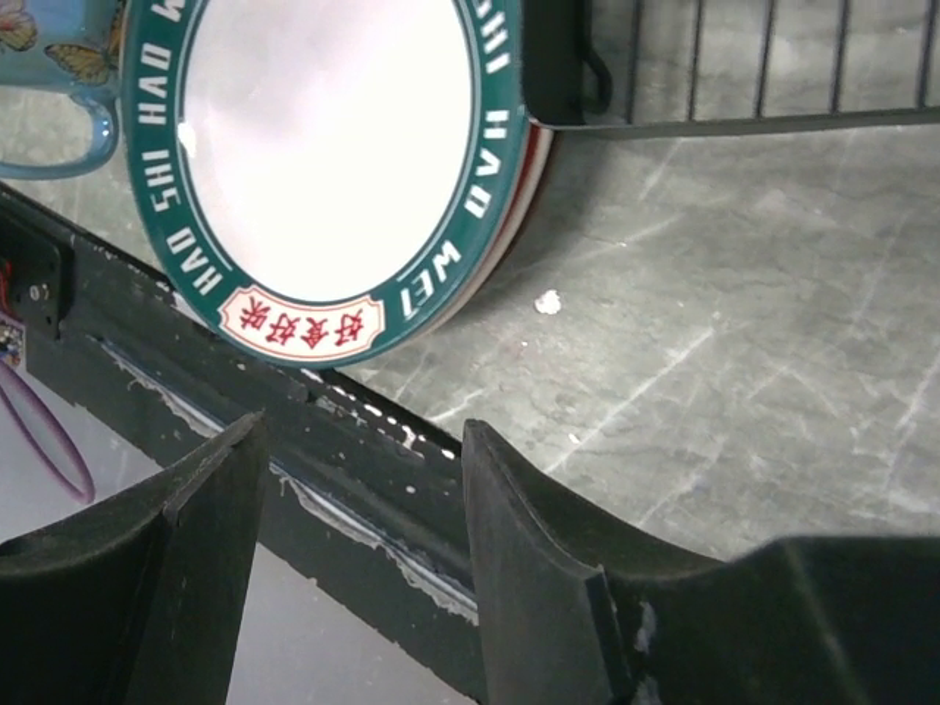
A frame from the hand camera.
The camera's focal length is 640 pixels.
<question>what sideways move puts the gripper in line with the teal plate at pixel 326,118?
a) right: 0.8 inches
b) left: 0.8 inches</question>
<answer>b</answer>
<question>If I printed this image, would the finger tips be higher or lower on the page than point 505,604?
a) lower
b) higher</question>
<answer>b</answer>
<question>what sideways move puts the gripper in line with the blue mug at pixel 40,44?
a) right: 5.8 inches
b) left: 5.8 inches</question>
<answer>b</answer>
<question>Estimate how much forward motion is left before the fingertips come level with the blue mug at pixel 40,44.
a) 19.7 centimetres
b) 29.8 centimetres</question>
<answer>a</answer>
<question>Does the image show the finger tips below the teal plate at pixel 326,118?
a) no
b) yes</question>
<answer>b</answer>
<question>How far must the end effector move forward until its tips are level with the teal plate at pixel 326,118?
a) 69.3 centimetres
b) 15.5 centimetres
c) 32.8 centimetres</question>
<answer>b</answer>
